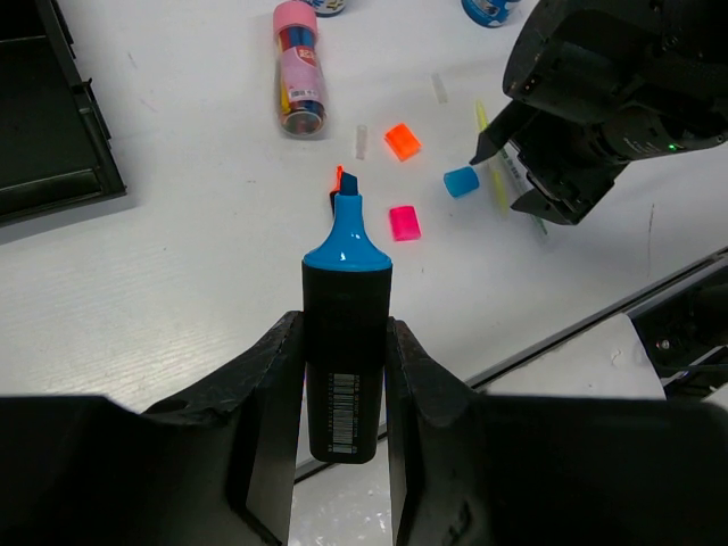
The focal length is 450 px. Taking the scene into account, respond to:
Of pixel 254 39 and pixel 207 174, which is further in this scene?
pixel 254 39

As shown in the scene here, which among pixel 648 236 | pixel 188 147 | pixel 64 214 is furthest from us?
pixel 648 236

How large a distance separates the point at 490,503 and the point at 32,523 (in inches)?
1.15

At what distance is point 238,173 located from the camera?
39.9 cm

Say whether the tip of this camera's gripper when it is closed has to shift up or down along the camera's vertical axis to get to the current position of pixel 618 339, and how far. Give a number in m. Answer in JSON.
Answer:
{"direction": "down", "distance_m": 0.049}

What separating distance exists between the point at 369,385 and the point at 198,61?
42.4 centimetres

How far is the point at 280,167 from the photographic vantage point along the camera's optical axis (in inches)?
16.20

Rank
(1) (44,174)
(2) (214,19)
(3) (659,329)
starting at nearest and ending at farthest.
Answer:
(1) (44,174)
(2) (214,19)
(3) (659,329)

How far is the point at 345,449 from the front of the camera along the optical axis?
45 mm

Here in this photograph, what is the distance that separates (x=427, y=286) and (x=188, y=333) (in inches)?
8.47

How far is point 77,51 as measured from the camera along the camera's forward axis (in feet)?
1.26

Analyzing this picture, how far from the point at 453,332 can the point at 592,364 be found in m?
0.15

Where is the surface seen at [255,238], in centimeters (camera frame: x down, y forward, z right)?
(-3.4, 38.9, -9.4)

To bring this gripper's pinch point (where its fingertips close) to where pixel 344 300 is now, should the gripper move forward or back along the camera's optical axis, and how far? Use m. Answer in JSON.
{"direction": "back", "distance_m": 0.023}

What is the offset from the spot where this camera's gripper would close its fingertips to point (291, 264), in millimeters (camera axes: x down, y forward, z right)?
(-28, 243, -57)

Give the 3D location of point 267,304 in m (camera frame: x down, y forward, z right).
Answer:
(0.023, 0.378, -0.081)

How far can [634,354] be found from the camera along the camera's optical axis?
46.9 centimetres

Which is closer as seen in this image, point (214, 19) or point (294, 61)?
point (294, 61)

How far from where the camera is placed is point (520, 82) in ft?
0.78

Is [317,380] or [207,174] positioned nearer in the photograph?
[317,380]

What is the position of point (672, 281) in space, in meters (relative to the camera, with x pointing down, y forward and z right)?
(0.005, 0.522, 0.364)

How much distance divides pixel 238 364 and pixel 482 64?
52.5 centimetres

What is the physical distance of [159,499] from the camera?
0.095 ft

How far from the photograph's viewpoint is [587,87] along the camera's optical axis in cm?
22.8

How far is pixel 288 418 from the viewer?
6.7 centimetres

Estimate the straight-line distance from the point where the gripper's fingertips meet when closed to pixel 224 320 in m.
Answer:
0.24

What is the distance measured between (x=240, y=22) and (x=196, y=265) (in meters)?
0.25
